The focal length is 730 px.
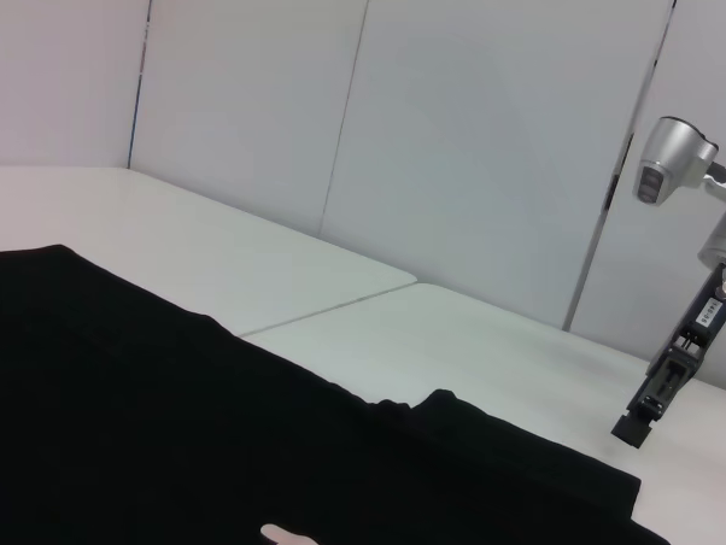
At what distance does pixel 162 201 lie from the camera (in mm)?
1080

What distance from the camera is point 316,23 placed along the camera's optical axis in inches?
40.85

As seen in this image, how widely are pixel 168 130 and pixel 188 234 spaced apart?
31.9 cm

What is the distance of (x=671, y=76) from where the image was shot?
844 millimetres

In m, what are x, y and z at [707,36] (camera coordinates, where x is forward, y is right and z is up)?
(0.821, 0.379, 0.260)

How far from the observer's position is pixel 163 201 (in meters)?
1.08

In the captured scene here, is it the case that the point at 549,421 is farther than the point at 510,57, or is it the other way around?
the point at 510,57

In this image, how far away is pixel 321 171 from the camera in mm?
1072

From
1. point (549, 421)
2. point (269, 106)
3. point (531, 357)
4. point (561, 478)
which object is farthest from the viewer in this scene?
point (269, 106)

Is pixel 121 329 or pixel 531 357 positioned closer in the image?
pixel 121 329

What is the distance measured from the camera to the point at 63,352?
21.49 inches

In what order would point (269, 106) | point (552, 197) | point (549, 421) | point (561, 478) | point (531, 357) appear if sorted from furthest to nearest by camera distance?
point (269, 106), point (552, 197), point (531, 357), point (549, 421), point (561, 478)

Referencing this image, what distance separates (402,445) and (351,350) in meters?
0.19

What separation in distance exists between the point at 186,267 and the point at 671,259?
56.1cm

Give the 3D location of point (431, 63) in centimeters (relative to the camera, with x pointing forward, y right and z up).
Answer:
(97.1, 8.9, 27.5)

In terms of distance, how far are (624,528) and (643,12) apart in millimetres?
617

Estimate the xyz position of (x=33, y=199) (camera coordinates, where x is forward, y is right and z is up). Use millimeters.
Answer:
(928, -413, 91)

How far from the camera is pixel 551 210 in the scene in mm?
926

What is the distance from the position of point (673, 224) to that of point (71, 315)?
25.97 inches

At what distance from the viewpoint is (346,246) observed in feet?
3.51

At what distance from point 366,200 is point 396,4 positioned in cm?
26.4

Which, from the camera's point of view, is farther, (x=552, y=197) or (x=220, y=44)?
(x=220, y=44)

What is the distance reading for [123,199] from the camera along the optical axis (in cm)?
103.4
